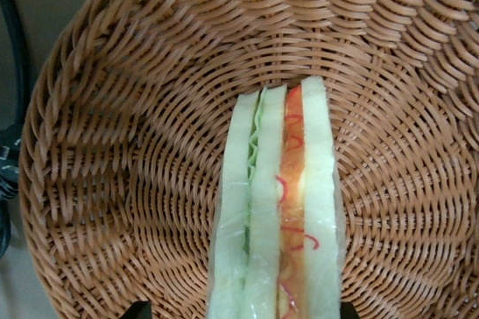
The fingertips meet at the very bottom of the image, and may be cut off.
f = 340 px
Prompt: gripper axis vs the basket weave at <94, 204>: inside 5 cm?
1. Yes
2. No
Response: 2.

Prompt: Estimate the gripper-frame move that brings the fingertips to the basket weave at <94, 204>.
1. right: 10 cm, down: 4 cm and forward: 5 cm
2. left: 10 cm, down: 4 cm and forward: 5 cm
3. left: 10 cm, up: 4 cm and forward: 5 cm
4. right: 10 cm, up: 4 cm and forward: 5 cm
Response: 3.

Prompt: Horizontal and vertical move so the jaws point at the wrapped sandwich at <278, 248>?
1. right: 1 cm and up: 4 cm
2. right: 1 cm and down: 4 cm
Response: 1.

